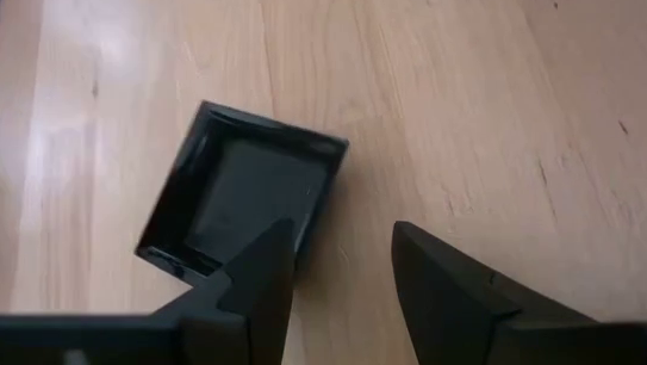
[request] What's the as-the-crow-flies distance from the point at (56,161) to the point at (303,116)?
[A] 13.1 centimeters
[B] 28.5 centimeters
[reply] A
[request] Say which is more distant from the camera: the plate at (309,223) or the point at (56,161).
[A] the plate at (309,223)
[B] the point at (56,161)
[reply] B
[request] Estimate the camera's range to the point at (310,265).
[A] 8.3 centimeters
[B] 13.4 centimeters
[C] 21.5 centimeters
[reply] B
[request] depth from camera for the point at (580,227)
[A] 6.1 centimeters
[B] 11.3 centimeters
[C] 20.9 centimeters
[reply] B
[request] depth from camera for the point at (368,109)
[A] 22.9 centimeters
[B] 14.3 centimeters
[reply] B
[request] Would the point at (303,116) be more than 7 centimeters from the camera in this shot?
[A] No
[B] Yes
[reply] B
